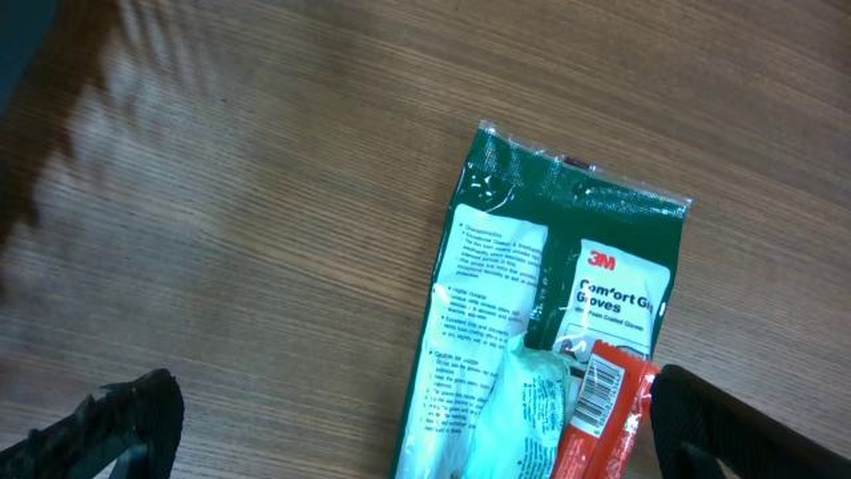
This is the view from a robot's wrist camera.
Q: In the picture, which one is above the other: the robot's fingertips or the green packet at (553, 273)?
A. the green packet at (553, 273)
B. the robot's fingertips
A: A. the green packet at (553, 273)
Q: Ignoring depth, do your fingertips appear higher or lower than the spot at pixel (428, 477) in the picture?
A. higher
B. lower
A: A. higher
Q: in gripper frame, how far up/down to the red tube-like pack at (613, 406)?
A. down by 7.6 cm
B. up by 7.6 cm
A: A. down by 7.6 cm
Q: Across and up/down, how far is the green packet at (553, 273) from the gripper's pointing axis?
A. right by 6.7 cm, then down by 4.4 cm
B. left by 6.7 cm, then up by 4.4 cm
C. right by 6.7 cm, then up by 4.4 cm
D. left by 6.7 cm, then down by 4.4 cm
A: A. right by 6.7 cm, then down by 4.4 cm
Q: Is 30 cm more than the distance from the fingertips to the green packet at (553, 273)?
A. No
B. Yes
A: B. Yes
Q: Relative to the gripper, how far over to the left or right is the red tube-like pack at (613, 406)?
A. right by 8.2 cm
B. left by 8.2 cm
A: A. right by 8.2 cm
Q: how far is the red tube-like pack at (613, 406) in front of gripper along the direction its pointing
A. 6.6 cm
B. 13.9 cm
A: A. 6.6 cm
